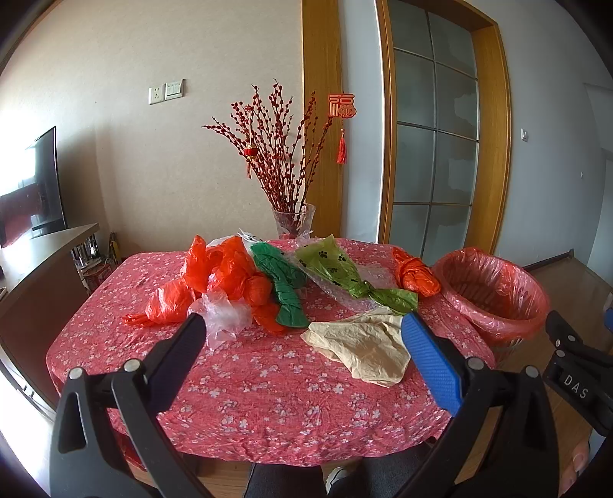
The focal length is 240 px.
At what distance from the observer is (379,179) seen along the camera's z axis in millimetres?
1013

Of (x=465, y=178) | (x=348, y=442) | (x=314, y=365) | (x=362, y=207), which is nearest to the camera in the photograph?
(x=348, y=442)

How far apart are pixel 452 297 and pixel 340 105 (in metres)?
0.477

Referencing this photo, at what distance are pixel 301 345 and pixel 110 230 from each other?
4.026 ft

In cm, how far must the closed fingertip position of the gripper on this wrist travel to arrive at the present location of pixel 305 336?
17.1

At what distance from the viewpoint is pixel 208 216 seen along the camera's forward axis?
0.988 metres

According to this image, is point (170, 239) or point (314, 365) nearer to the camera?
point (314, 365)

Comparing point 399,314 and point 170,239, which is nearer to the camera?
point 399,314

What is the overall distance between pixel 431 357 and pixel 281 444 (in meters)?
0.176

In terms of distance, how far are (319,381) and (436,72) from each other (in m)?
1.762

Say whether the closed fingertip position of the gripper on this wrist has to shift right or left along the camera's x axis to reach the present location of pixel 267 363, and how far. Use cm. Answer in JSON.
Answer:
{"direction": "left", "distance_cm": 4.3}

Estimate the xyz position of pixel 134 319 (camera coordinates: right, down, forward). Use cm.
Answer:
(-25.7, 10.4, 27.6)

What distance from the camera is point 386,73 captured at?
0.785m

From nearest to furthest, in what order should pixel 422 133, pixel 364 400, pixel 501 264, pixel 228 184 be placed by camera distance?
pixel 364 400 → pixel 501 264 → pixel 228 184 → pixel 422 133

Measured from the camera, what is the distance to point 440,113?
1.168 m

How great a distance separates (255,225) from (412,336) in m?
0.987

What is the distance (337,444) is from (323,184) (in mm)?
935

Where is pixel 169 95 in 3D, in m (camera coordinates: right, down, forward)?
(-0.576, -0.663, 0.719)

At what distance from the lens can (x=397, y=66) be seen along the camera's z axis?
1012 millimetres

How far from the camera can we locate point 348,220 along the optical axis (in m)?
1.083

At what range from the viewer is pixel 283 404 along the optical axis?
0.202 m

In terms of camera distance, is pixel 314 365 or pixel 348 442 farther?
pixel 314 365

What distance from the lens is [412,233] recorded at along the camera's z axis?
152.0cm

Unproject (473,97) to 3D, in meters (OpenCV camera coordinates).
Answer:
(1.230, -1.116, 1.105)

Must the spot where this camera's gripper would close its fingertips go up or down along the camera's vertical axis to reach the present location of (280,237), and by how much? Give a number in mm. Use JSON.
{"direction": "up", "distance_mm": 76}

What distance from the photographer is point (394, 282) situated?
0.375 meters

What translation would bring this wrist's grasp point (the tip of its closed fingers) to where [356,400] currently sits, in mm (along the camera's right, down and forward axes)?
(54, 120, 73)
